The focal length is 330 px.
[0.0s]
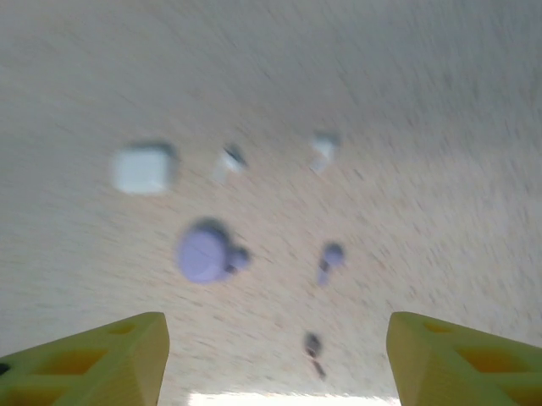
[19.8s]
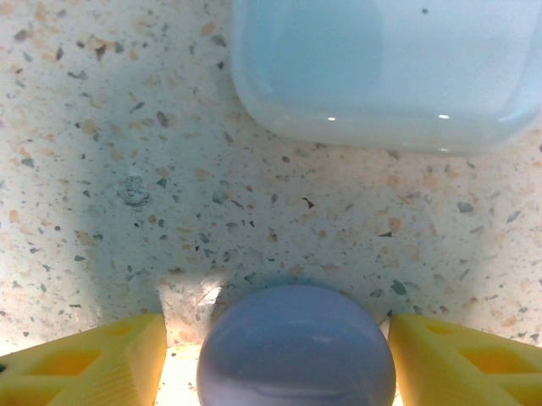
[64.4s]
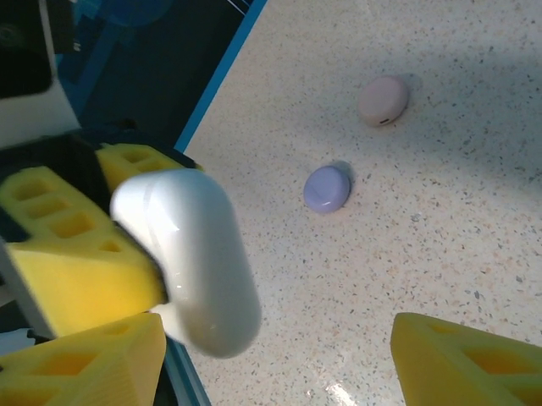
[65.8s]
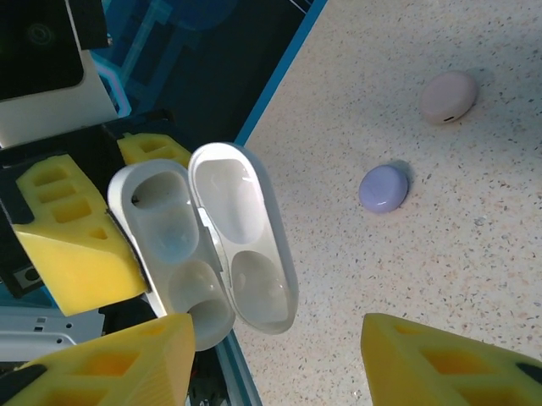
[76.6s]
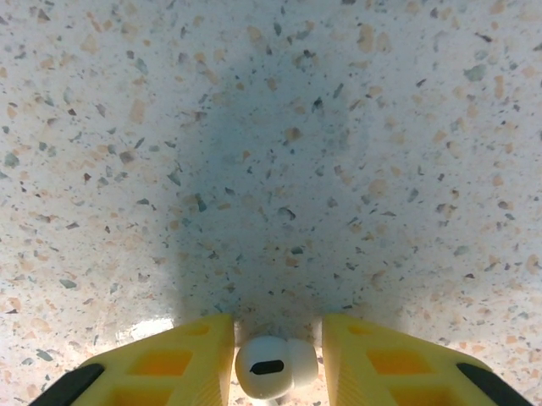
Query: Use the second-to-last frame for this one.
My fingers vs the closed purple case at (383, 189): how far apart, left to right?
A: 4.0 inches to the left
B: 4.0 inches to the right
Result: B
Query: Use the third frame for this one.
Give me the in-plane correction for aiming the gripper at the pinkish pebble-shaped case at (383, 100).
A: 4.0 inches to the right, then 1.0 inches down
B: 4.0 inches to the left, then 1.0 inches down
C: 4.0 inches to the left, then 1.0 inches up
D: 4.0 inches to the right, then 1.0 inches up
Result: D
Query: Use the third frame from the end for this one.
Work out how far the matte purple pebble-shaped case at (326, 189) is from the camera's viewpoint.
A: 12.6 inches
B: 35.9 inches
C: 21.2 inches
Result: A
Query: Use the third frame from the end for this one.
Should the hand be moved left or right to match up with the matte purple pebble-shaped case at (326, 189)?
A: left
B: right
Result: B
